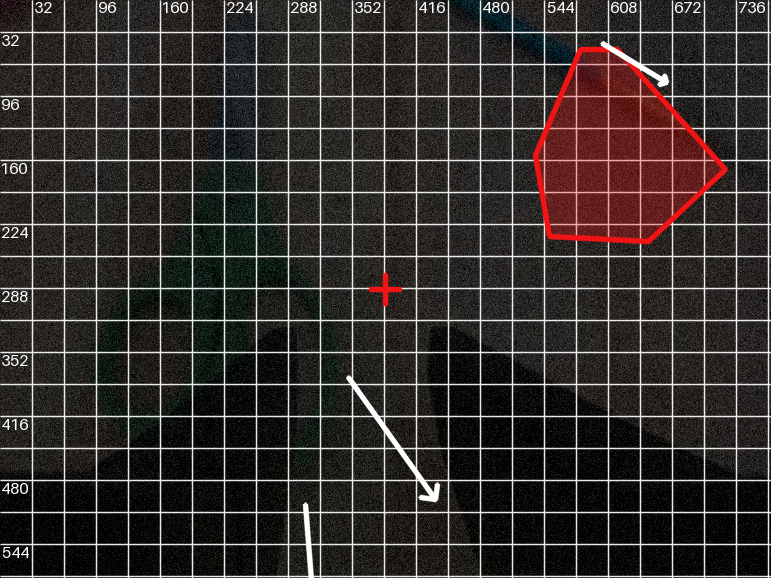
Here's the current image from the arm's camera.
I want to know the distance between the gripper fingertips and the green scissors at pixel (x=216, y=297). 4.8 cm.
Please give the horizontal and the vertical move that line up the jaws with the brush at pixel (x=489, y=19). 4.0 cm to the right, 5.7 cm up.
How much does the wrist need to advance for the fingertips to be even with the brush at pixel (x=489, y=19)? 7.9 cm.
